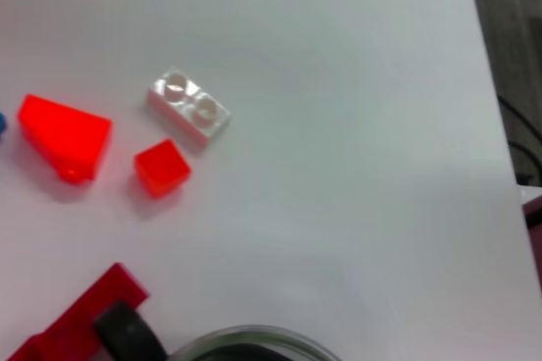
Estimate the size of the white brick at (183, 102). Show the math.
Physical span ≈ 3.2 cm
Edge pixels: (157, 80), (217, 131)
Span in pixels = sqrt((217 - 157)^2 + (131 - 80)^2) = 79 px
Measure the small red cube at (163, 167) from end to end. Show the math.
Physical span ≈ 1.8 cm
Edge pixels: (140, 181), (182, 156)
Span in pixels = sqrt((182 - 140)^2 + (181 - 156)^2) = 49 px
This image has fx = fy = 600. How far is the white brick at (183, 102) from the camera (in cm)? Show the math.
Depth = focal length * physical span / span in pixels = 600 * 3.2 / 79 = 24.3 cm
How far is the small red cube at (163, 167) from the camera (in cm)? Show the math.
Depth = focal length * physical span / span in pixels = 600 * 1.8 / 49 = 22.0 cm
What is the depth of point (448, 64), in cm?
28.2
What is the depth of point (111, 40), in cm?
24.9
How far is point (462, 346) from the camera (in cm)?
22.5
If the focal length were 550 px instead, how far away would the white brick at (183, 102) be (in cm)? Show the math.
Depth = focal length * physical span / span in pixels = 550 * 3.2 / 79 = 22.3 cm
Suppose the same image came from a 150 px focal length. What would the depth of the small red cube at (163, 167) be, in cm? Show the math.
Depth = focal length * physical span / span in pixels = 150 * 1.8 / 49 = 5.5 cm
